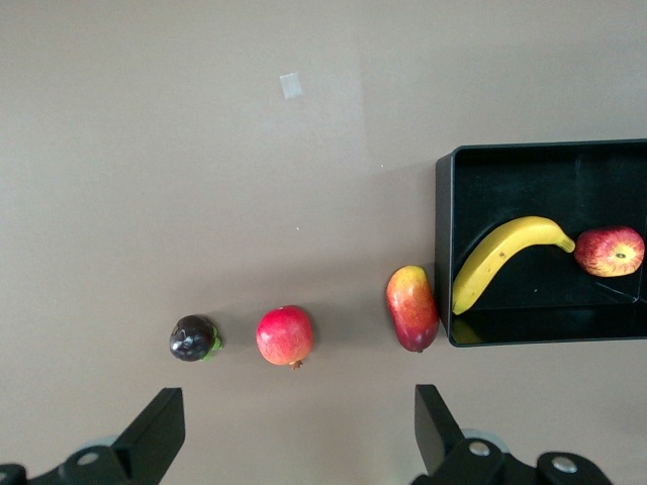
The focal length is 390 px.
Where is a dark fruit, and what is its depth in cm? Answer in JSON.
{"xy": [194, 338], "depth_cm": 52.8}
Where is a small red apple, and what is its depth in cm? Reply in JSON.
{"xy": [608, 252], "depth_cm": 50.2}
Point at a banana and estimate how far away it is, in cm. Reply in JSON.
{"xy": [513, 236], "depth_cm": 51.8}
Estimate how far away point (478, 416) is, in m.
0.610
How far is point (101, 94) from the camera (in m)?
0.514
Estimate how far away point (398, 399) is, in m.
0.604
